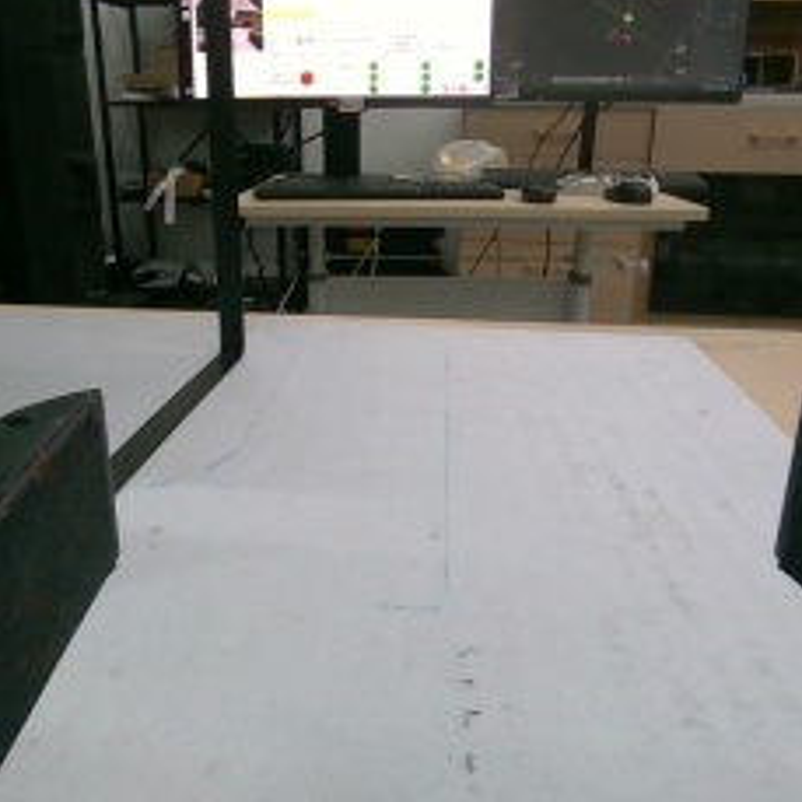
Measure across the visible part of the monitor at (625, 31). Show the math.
Real size ≈ 45.9 cm
Endpoints: (495, 31), (744, 31)
Size in the image = 744 − 495 = 249 px
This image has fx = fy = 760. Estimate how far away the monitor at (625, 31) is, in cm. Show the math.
Distance = focal length × real size / size in the image = 760 × 45.9 / 249 = 140.1 cm
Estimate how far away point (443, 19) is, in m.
1.38
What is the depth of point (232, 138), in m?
0.33
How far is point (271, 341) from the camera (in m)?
0.39
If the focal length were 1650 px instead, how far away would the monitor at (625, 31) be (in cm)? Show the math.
Distance = focal length × real size / size in the image = 1650 × 45.9 / 249 = 304.2 cm
